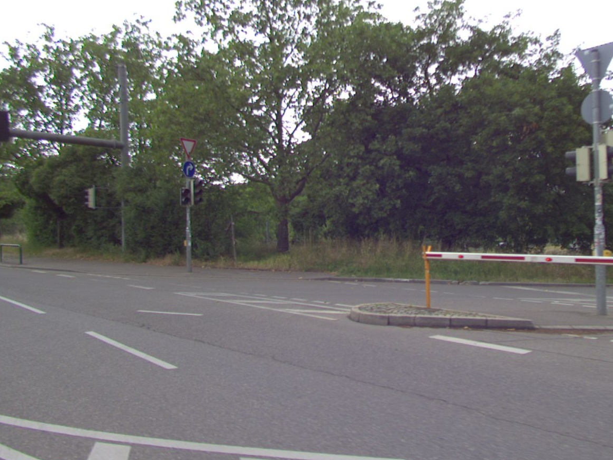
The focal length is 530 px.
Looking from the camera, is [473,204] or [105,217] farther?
[105,217]

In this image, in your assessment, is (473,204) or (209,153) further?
(209,153)

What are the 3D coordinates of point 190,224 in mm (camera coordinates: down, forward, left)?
(-231, 22305, 4680)

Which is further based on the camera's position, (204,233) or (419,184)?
(204,233)

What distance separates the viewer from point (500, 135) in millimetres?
17982

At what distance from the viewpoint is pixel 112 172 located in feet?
90.2

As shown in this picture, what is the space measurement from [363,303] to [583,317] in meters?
4.45

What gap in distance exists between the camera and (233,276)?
1846 cm

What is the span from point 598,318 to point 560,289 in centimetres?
698

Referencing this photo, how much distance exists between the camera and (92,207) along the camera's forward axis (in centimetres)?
2548

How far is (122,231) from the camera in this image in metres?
26.1

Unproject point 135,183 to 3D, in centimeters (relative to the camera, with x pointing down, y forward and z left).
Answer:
(-204, 2457, 756)

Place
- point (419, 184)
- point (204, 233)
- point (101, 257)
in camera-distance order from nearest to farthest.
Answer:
1. point (419, 184)
2. point (204, 233)
3. point (101, 257)

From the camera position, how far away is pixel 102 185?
27.1 m

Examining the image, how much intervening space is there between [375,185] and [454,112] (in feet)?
14.8

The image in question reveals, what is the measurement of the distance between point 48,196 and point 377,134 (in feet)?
65.3

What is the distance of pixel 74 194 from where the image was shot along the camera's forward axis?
27333 millimetres

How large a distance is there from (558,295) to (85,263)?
2163 cm

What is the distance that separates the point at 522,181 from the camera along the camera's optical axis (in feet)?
55.6

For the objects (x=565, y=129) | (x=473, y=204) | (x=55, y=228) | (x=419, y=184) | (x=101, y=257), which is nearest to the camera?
(x=565, y=129)

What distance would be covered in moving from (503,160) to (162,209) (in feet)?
46.5

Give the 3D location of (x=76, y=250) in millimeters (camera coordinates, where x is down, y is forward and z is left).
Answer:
(1105, 31228, 12735)

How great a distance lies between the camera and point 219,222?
21.5 m
